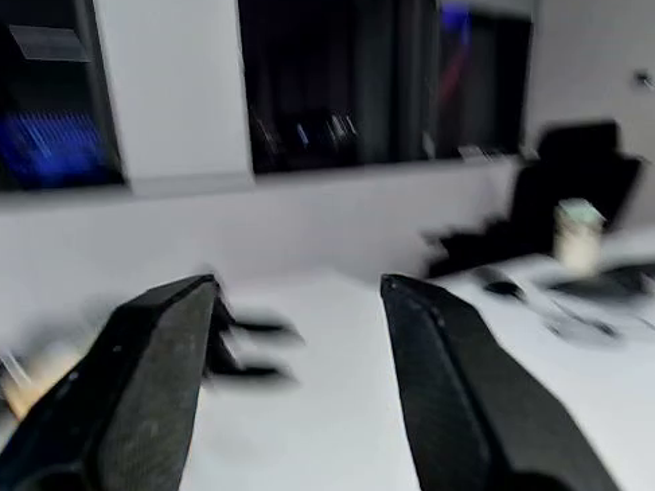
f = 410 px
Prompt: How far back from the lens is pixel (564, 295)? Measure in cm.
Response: 87.9 cm

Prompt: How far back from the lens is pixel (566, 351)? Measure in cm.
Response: 66.0 cm

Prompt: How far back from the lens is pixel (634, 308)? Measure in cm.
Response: 79.6 cm

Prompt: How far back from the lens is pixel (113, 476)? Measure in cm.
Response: 5.5 cm

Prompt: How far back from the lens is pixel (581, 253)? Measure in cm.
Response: 103.5 cm

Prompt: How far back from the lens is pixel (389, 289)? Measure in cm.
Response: 9.6 cm

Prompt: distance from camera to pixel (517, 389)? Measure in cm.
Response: 6.1 cm

